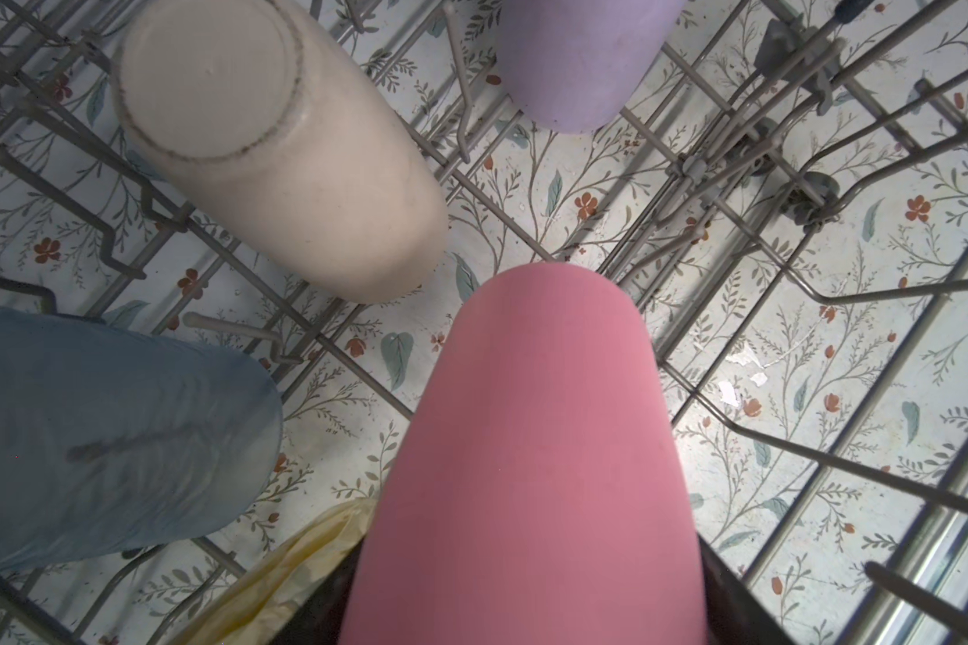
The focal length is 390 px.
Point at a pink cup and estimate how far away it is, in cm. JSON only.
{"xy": [529, 395], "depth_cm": 8.1}
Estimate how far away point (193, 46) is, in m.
0.096
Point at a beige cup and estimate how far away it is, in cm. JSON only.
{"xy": [253, 114], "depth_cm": 9.6}
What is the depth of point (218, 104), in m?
0.096
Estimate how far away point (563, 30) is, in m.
0.151
